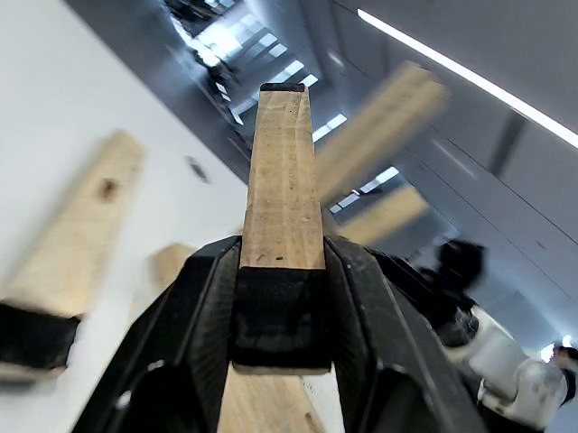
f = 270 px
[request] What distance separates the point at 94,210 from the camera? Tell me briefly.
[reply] The estimated depth of the point at 94,210 from the camera is 7.4 inches.
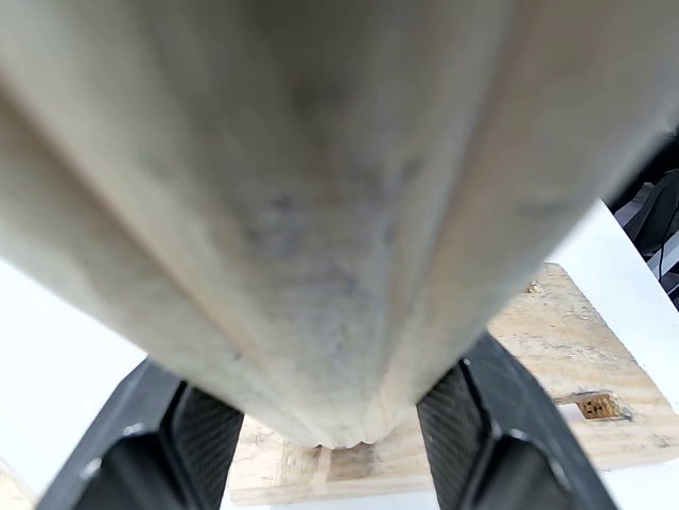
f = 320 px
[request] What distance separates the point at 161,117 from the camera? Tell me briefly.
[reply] The estimated depth of the point at 161,117 from the camera is 1.2 inches.
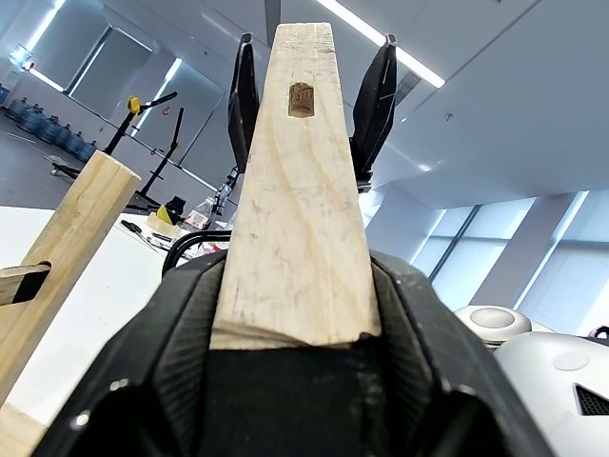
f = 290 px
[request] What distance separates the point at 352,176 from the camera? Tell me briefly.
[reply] The estimated depth of the point at 352,176 from the camera is 3.8 inches.
